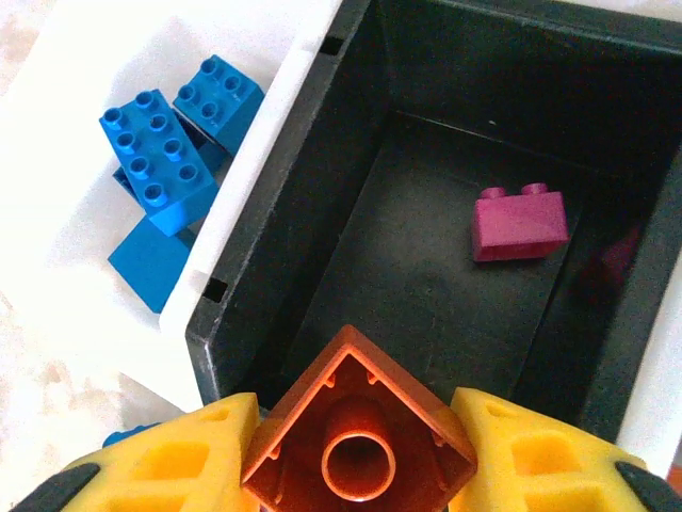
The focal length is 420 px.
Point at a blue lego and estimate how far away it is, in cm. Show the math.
Position in the image: (221, 100)
Edge pixels: (201, 128), (245, 75)
Apparent size = sqrt((245 - 201)^2 + (128 - 75)^2) = 69 px
True size ≈ 3.1 cm
Distance = focal length * true size / apparent size = 420 * 3.1 / 69 = 18.9 cm
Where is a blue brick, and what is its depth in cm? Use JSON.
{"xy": [174, 186], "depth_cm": 18.0}
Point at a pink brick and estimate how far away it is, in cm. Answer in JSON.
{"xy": [522, 226], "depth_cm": 15.9}
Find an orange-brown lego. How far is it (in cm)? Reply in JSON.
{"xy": [354, 395], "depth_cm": 9.3}
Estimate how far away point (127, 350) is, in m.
0.177
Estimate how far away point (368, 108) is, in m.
0.174
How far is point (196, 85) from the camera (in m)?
0.195
